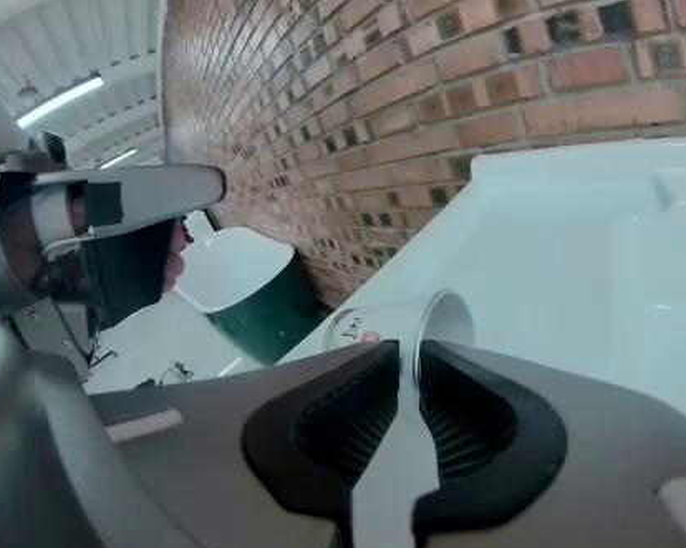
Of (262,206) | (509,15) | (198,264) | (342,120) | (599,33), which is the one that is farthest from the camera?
(198,264)

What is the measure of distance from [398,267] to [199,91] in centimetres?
178.5

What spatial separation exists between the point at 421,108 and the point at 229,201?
203.9 centimetres

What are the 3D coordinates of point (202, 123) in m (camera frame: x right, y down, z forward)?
(-1.052, -0.991, 1.527)

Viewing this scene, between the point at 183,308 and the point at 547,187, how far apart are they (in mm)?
1835

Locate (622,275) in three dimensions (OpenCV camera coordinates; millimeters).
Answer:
(248, 17, 141)

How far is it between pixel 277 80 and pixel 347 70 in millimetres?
329

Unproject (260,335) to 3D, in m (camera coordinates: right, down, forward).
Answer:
(-0.410, 0.308, 1.285)

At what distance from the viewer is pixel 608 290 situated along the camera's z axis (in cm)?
14.5

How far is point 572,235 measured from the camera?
0.636ft

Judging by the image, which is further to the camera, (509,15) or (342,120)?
(342,120)

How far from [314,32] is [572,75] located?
0.566 m

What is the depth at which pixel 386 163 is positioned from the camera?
0.534 m

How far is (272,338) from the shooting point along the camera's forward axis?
133.5cm

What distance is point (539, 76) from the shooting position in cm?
20.1

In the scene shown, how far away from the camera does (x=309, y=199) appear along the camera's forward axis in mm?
939

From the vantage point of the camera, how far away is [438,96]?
0.338 meters

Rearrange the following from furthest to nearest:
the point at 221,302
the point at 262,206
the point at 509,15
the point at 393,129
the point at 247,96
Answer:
the point at 262,206, the point at 221,302, the point at 247,96, the point at 393,129, the point at 509,15

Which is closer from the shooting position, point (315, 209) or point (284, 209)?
point (315, 209)

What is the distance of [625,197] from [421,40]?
1.310 ft

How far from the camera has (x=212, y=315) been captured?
45.72 inches

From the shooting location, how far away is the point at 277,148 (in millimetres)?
891

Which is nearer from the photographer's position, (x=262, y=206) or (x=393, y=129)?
(x=393, y=129)
